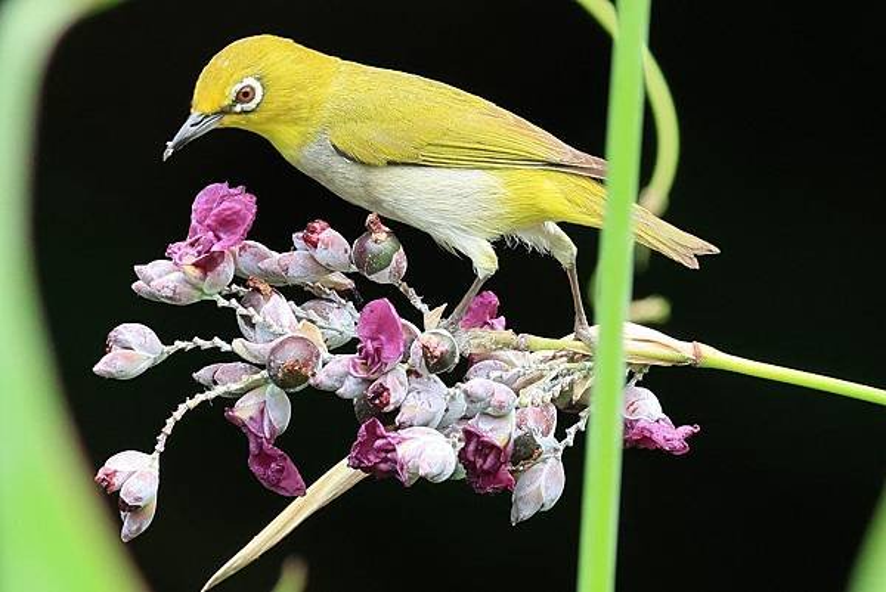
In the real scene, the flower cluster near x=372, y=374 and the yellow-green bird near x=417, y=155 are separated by 12.1 cm, point to point.
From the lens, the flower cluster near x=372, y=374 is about 32.5 cm away.
